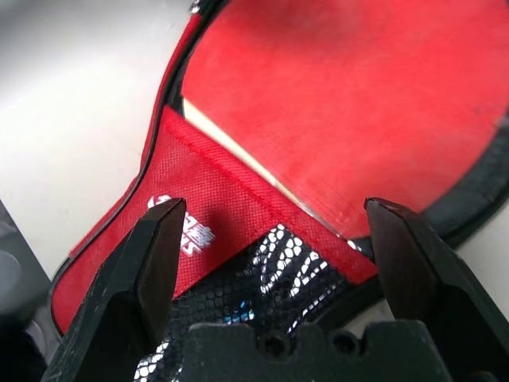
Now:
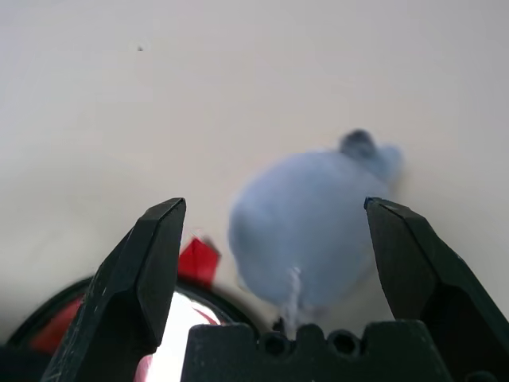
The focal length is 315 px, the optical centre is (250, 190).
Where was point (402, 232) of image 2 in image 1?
on the gripper
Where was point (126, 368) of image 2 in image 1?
on the gripper
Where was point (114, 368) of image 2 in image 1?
on the gripper
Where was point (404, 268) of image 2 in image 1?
on the gripper
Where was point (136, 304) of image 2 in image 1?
on the gripper
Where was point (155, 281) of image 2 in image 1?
on the gripper
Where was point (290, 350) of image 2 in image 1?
on the gripper
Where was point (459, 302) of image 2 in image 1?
on the gripper
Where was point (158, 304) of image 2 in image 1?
on the gripper
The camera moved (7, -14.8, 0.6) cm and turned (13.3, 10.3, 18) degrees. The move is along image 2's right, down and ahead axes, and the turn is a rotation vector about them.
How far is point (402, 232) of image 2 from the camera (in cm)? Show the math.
Match in image 1: it moves with the camera, so can't triangulate
Depth ≈ 9.6 cm
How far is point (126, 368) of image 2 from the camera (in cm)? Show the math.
Match in image 1: it moves with the camera, so can't triangulate
Depth ≈ 7.5 cm
